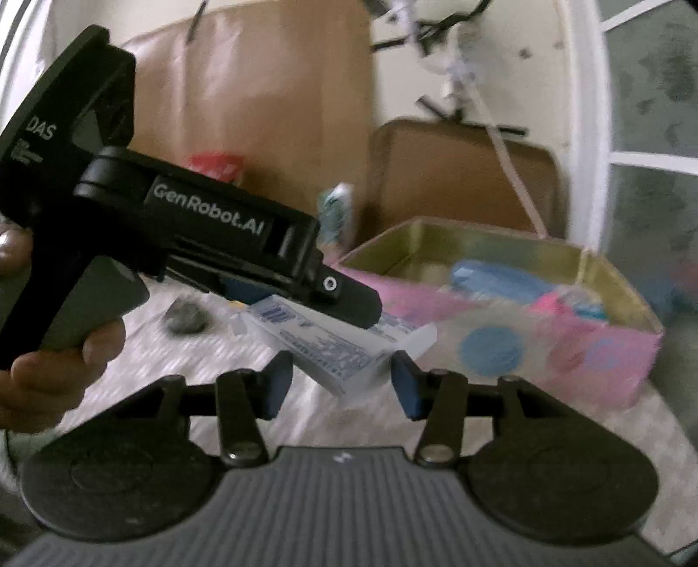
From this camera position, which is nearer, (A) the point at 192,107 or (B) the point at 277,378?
(B) the point at 277,378

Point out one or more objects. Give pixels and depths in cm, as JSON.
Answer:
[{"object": "pink box", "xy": [602, 349], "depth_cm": 18.1}]

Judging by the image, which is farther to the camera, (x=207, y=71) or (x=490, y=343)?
(x=207, y=71)

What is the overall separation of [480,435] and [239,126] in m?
0.658

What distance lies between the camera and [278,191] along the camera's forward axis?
62.7 centimetres

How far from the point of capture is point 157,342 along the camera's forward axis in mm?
278

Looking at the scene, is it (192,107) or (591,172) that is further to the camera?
(192,107)

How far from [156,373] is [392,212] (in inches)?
18.82

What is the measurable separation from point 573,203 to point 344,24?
0.566 meters

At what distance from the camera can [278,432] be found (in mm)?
195

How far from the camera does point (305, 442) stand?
0.617 ft

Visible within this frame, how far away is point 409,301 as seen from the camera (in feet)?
0.800

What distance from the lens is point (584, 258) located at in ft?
1.317

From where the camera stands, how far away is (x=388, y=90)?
0.529 metres

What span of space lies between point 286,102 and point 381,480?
2.119 feet

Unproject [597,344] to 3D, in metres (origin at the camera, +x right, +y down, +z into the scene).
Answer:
(0.189, 0.046, 0.182)

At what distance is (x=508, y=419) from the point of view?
66 millimetres

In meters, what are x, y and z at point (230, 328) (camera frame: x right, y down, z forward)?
(-0.113, 0.046, 0.312)
